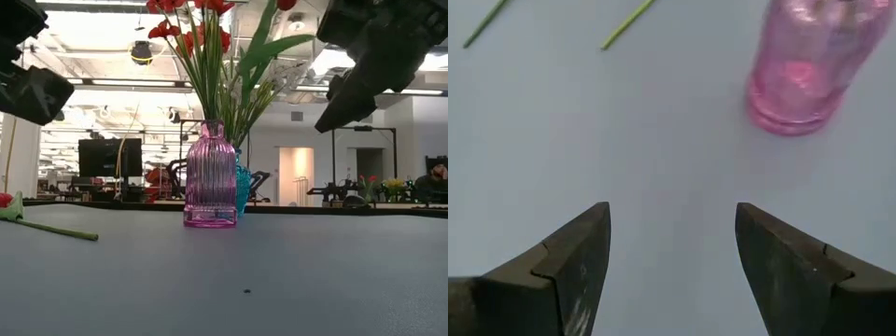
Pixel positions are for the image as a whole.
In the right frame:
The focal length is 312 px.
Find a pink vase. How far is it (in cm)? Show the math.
Pixel: (815, 56)
Edges: (759, 42), (858, 67)
Size in the image = √((858 − 759)² + (67 − 42)²) = 102 px
Physical size ≈ 5.5 cm
Depth = focal length × physical size / size in the image = 312 × 5.5 / 102 = 16.8 cm
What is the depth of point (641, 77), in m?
0.272
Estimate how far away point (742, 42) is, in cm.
26.8
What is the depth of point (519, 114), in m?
0.279
